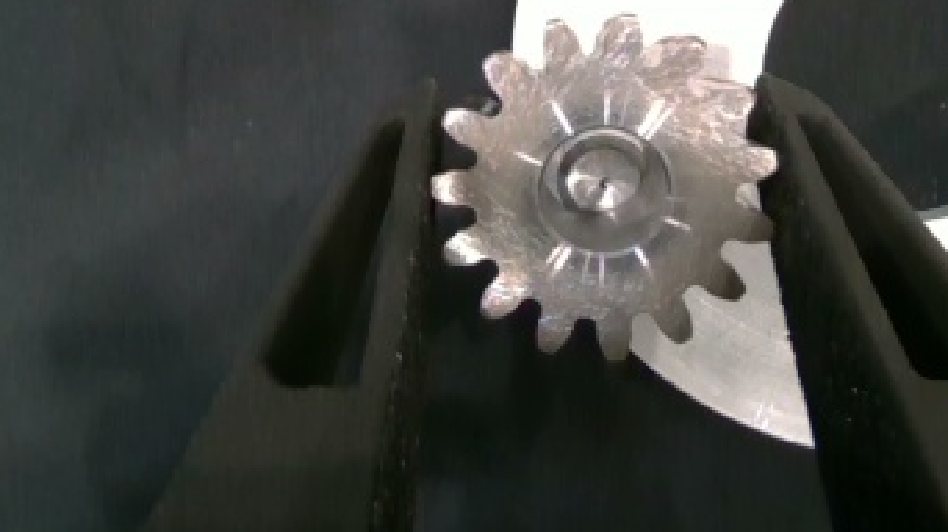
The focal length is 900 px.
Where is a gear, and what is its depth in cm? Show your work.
Location: (616, 173)
Opposite edges: (494, 317), (706, 49)
Apparent size = sqrt((706 - 494)**2 + (317 - 49)**2) = 342 px
Real size ~ 4.2 cm
Distance = focal length * real size / apparent size = 900 * 4.2 / 342 = 11.1 cm
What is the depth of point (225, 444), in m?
0.071
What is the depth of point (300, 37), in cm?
16.9
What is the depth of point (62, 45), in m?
0.176
